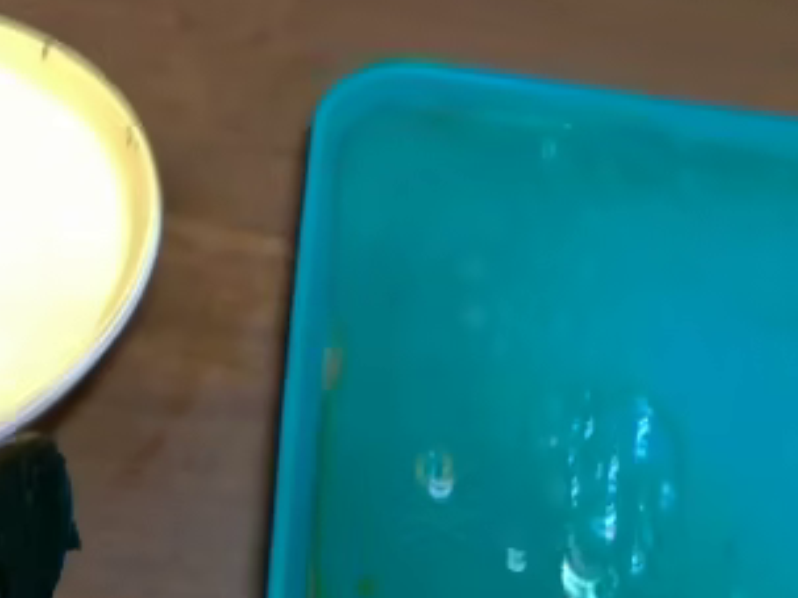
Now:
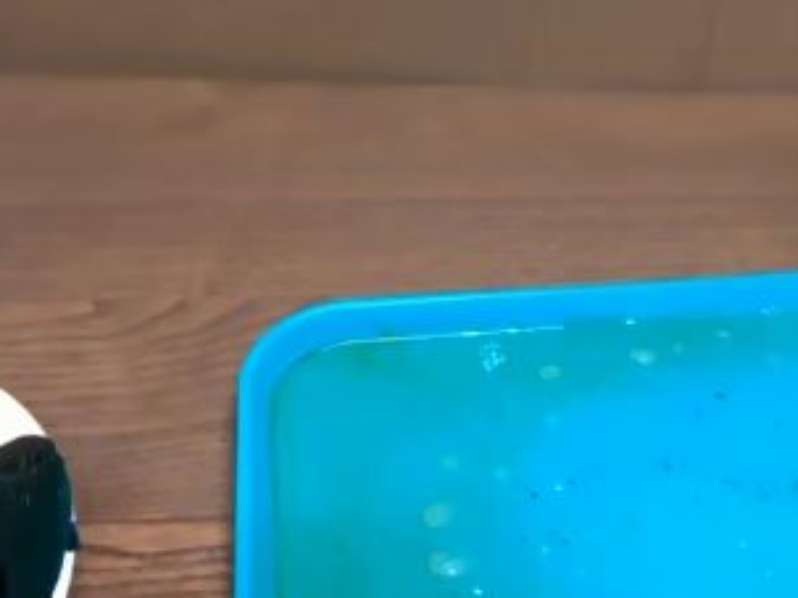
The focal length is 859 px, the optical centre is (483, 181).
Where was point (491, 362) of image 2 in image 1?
[547, 149]
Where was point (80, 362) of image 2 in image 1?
[165, 68]
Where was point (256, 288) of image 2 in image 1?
[334, 33]
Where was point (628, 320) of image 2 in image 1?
[680, 138]
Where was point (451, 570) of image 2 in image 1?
[480, 322]
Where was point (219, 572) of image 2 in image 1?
[279, 280]
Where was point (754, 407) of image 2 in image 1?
[778, 243]
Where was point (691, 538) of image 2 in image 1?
[694, 342]
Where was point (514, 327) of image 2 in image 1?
[573, 123]
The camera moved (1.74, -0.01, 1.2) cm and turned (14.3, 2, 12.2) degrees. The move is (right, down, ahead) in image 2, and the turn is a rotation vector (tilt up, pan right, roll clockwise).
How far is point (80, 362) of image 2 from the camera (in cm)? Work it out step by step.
In image 1: (165, 68)
Lens distortion: small
With the camera's turn undone = (165, 68) rotated by (-14.3, -2, -12.2) degrees = (134, 357)
Parallax in x = 134 − 80 = 54 px
Pixels from centre = 134 − 483 = -349 px
Depth = (focal length × move right − pixels from centre × move ahead) / parallax = (859 × 1.74 − (-349) × 1.2) / 54 = (1494.66 − (-418.8)) / 54 = 1913.46 / 54 = 35.4 cm
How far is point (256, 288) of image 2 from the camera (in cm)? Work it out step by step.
In image 1: (334, 33)
Lens distortion: small
With the camera's turn undone = (334, 33) rotated by (-14.3, -2, -12.2) degrees = (299, 285)
Parallax in x = 299 − 256 = 43 px
Pixels from centre = 299 − 483 = -184 px
Depth = (focal length × move right − pixels from centre × move ahead) / parallax = (859 × 1.74 − (-184) × 1.2) / 43 = (1494.66 − (-220.8)) / 43 = 1715.46 / 43 = 39.9 cm
